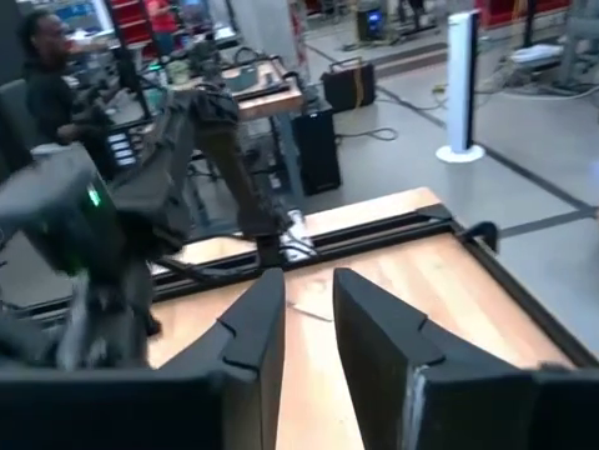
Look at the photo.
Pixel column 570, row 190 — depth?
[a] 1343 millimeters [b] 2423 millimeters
b
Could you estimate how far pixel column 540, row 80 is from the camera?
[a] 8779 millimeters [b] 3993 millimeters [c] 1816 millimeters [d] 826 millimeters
b
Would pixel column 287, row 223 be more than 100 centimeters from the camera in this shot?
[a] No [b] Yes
a
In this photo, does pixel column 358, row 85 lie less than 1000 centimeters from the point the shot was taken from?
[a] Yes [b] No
a
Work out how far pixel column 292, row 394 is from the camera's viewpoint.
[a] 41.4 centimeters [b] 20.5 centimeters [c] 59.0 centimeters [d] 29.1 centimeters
c
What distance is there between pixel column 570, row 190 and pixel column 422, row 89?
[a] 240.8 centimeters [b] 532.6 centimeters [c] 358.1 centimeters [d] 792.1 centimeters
a
